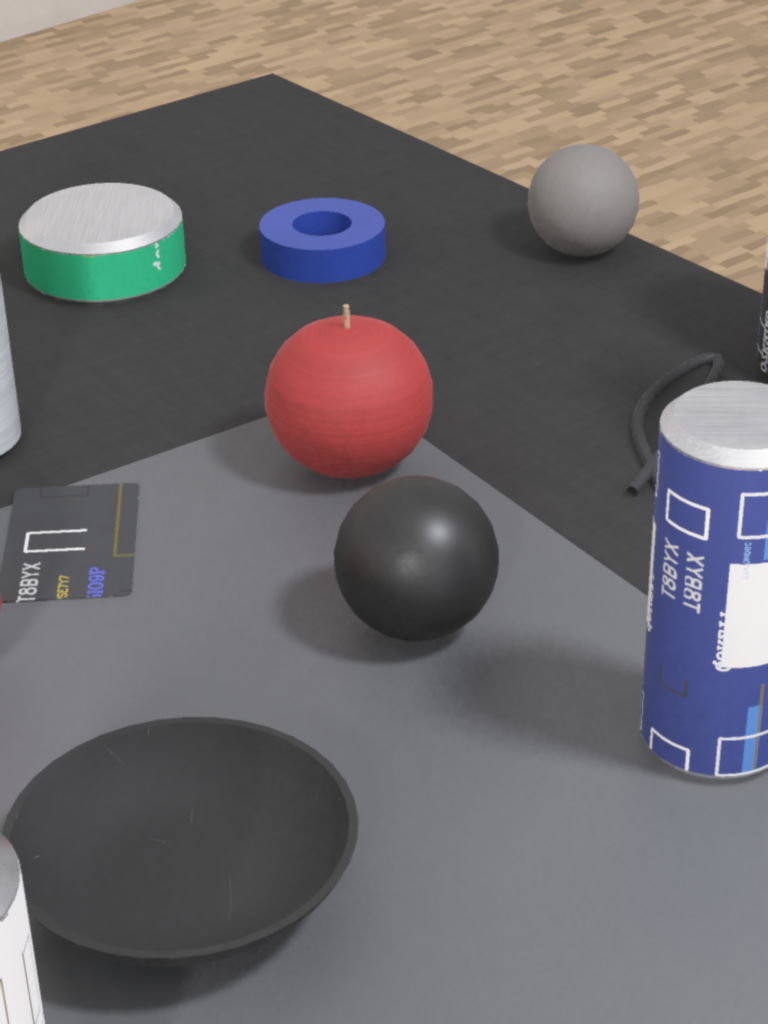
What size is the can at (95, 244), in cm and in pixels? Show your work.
Physical size ≈ 8.3 cm
Opposite edges: (21, 250), (183, 237)
Size in the image = √((183 - 21)² + (250 - 237)²) = 163 px
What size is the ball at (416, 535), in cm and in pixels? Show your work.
Physical size ≈ 6.2 cm
Opposite edges: (416, 475), (416, 640)
Size in the image = 640 - 475 = 165 px
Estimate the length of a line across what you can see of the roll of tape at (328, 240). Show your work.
Physical size ≈ 6.5 cm
Opposite edges: (260, 240), (384, 240)
Size in the image = 384 - 260 = 124 px
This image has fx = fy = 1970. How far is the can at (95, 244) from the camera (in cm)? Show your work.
Distance = focal length × physical size / size in the image = 1970 × 8.3 / 163 = 100.3 cm
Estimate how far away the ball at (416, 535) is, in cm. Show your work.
Distance = focal length × physical size / size in the image = 1970 × 6.2 / 165 = 74.0 cm
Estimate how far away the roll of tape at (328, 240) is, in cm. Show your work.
Distance = focal length × physical size / size in the image = 1970 × 6.5 / 124 = 103.3 cm
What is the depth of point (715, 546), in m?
0.635
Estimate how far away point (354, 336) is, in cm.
83.4
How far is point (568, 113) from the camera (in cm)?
295.5
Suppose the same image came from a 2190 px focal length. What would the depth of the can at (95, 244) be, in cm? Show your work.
Distance = focal length × physical size / size in the image = 2190 × 8.3 / 163 = 111.5 cm
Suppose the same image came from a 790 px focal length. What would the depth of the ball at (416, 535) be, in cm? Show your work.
Distance = focal length × physical size / size in the image = 790 × 6.2 / 165 = 29.7 cm
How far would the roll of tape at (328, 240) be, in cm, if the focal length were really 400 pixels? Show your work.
Distance = focal length × physical size / size in the image = 400 × 6.5 / 124 = 21.0 cm
